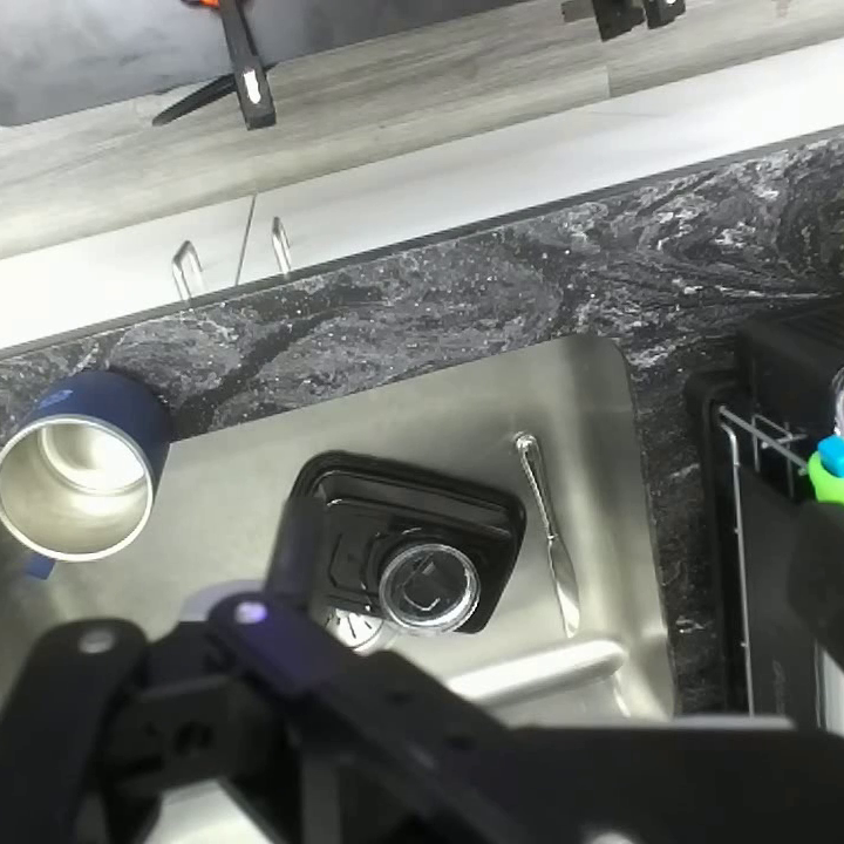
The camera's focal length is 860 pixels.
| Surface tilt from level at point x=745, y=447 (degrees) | 80 |
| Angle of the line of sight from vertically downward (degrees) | 24 |
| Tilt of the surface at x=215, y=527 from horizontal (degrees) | 3 |
